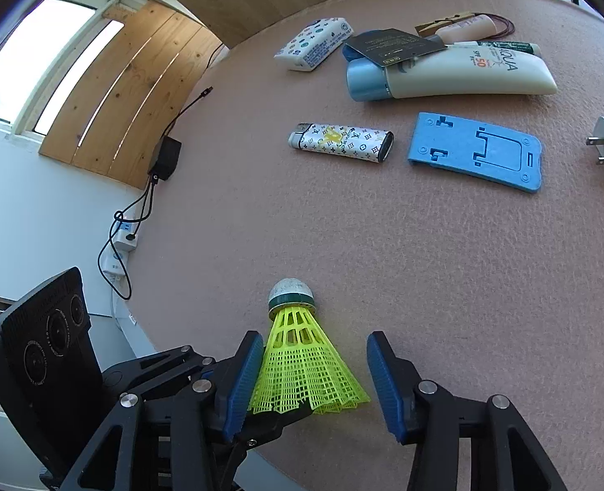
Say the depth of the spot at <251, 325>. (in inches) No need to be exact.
7 in
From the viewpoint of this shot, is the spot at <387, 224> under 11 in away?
yes
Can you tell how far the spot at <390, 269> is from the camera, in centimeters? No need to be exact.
13 cm
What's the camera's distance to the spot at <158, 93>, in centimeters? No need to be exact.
43 cm
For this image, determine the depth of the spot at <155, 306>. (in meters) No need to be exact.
0.29 m
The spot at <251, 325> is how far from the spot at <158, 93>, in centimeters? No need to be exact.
55 cm
